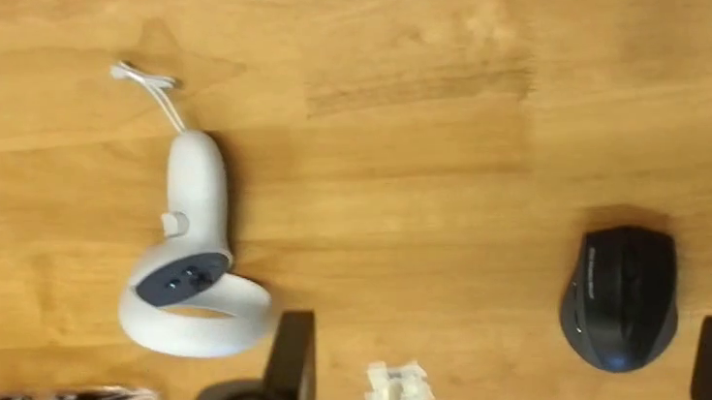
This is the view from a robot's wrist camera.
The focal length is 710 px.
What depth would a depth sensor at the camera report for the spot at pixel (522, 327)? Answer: 18.6 inches
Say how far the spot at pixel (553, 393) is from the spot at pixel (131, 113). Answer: 13.4 inches
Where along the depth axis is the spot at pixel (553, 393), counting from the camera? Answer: 19.1 inches
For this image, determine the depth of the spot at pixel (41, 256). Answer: 20.2 inches
